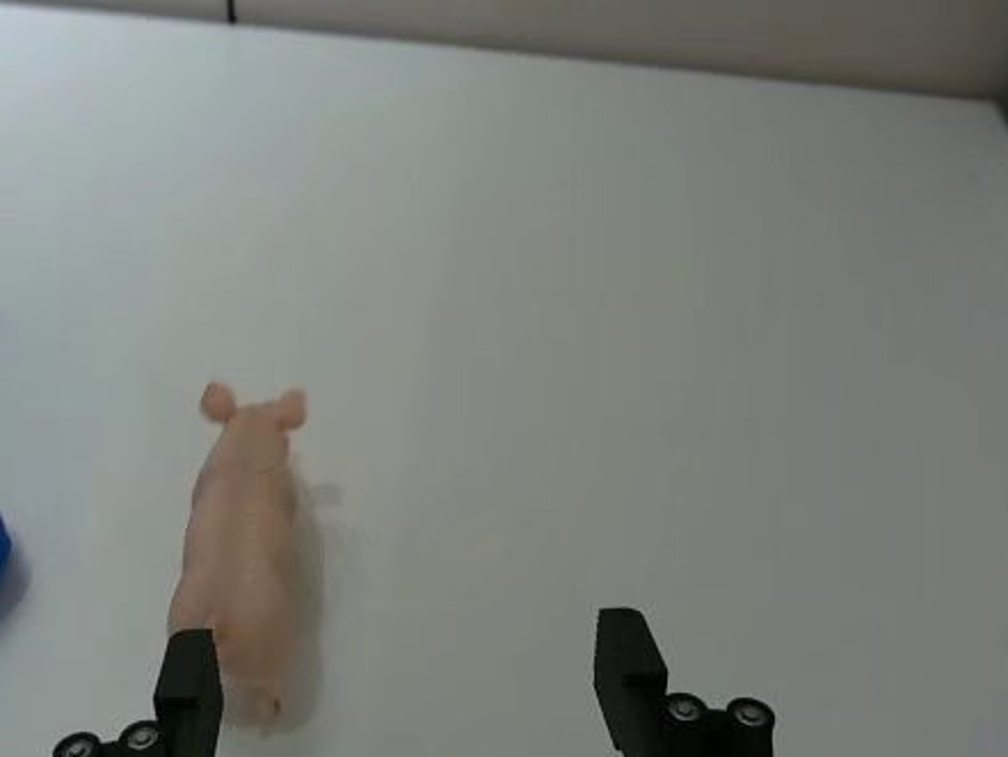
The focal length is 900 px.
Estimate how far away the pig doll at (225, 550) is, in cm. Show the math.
Real size ≈ 2.9 cm
Endpoints: (183, 548), (293, 555)
Size in pixels = sqrt((293 - 183)^2 + (555 - 548)^2) = 110 px
Distance = focal length * real size / size in pixels = 900 * 2.9 / 110 = 23.7 cm
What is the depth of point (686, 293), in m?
0.380
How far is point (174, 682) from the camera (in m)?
0.157
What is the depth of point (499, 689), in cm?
26.1
